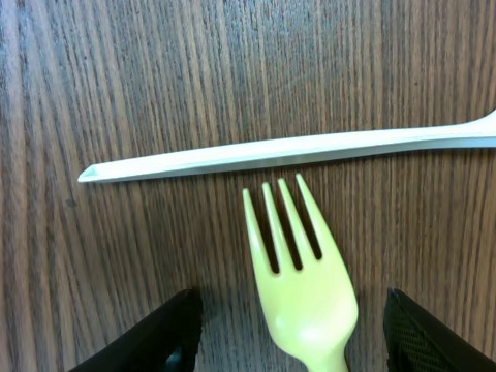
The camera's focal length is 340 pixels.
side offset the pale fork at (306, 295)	0.2 inches right
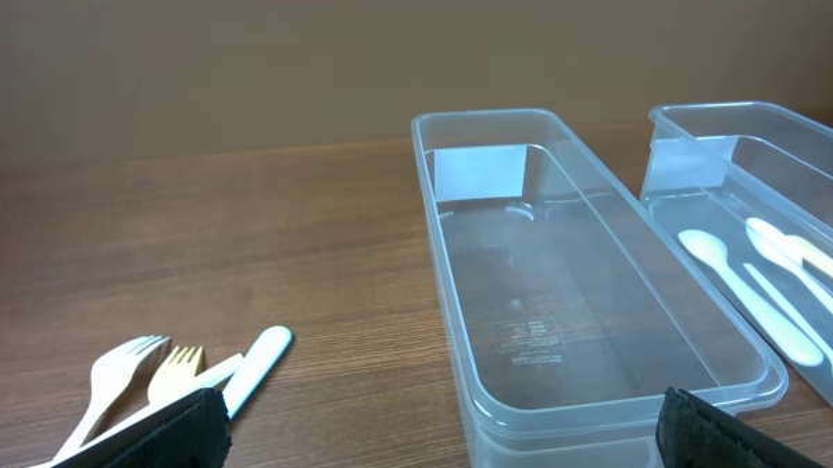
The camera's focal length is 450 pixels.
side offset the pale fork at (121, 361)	8.3 inches left
